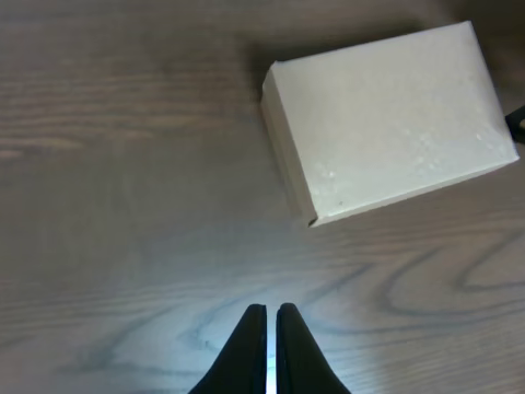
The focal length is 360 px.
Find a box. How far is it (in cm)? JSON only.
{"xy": [384, 118], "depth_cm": 30.1}
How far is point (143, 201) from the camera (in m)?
0.371
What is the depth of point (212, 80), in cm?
39.1
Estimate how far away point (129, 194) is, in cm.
37.0
